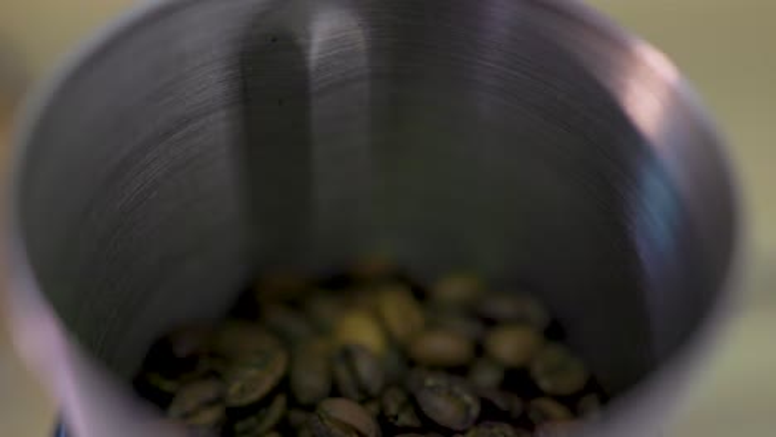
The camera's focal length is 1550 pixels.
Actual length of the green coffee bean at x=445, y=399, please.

The physical length of the green coffee bean at x=445, y=399 comes to roughly 1.1 cm.

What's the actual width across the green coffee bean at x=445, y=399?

The width of the green coffee bean at x=445, y=399 is 0.7 cm.

